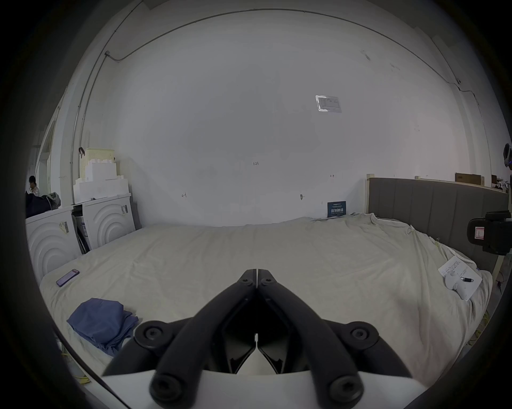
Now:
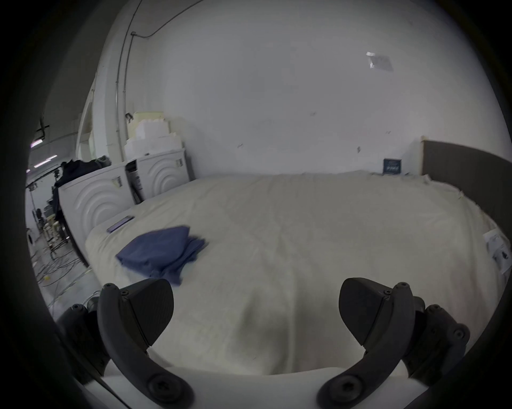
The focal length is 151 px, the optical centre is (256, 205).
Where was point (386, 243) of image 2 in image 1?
hidden
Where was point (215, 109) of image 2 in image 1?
[161, 154]
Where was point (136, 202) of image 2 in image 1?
[82, 251]
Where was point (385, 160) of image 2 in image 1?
[329, 203]
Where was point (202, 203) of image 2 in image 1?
[140, 266]
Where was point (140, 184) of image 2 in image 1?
[86, 231]
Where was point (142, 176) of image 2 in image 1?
[87, 223]
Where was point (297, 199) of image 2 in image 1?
[230, 266]
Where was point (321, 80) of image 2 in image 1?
[266, 128]
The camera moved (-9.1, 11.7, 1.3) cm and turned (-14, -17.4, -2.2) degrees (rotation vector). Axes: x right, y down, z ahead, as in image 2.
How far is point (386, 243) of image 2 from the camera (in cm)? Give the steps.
Same point in image 1: hidden, so can't triangulate
Estimated depth ≈ 27.0 cm
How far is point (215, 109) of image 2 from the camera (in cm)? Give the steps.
Same point in image 1: (161, 154)
Lens distortion: too large to triangulate
Estimated depth ≈ 120.7 cm
